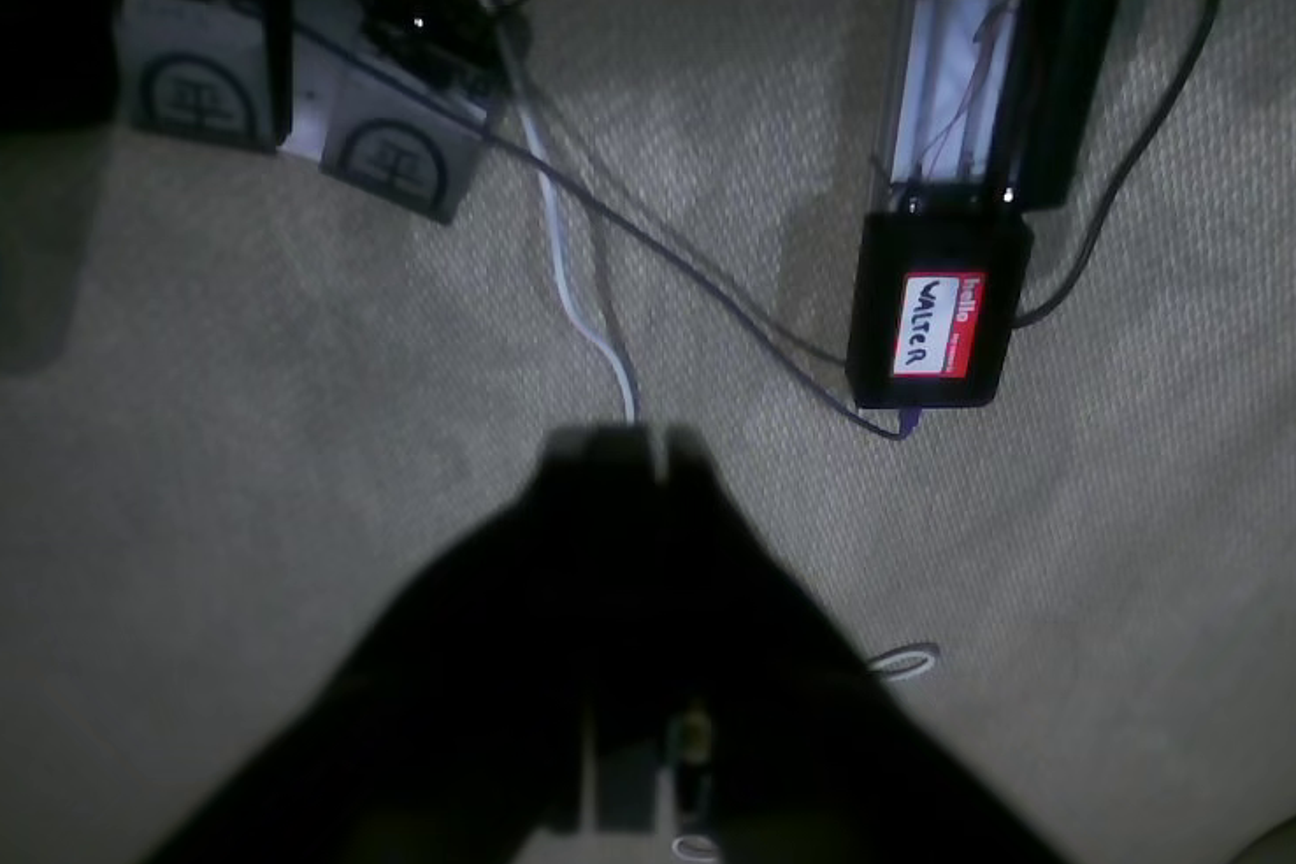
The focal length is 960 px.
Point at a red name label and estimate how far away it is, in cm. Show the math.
Pixel: (938, 320)
Edge pixels: (929, 378), (945, 274)
Apparent span = √((945 - 929)² + (378 - 274)²) = 105 px
Real span ≈ 6.8 cm
Distance = focal length · real span / apparent span = 960 · 6.8 / 105 = 62.2 cm
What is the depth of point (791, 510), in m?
0.811
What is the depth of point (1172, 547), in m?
0.813
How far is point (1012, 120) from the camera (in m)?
0.538
